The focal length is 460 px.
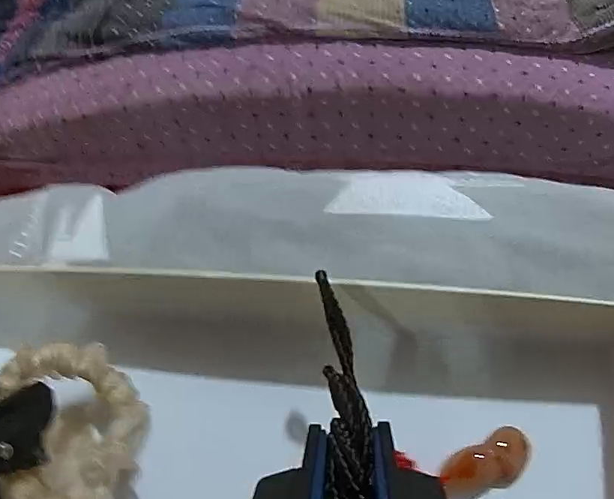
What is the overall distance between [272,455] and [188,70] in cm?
81.4

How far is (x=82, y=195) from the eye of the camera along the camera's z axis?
0.225m

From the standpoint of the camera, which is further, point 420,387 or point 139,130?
point 139,130

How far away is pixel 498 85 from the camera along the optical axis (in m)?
0.700

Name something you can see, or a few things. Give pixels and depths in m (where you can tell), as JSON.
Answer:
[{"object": "scrunchie", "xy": [75, 424], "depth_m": 0.139}, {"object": "black cord", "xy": [341, 349]}]

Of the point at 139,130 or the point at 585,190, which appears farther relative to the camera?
the point at 139,130

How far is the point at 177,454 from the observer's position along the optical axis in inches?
5.88

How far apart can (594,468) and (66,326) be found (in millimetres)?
216

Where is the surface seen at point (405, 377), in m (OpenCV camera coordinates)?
(0.035, 0.044, 0.155)

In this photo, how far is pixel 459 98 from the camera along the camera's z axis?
720mm

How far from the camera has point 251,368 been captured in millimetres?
163

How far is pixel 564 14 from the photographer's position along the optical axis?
27.42 inches

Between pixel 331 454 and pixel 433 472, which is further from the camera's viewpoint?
pixel 433 472

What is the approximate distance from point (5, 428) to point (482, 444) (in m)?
0.160

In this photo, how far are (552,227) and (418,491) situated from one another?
14.9 centimetres

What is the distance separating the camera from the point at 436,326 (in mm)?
148

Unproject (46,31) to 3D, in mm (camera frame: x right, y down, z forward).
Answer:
(-689, -597, 984)

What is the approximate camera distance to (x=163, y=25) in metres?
0.848
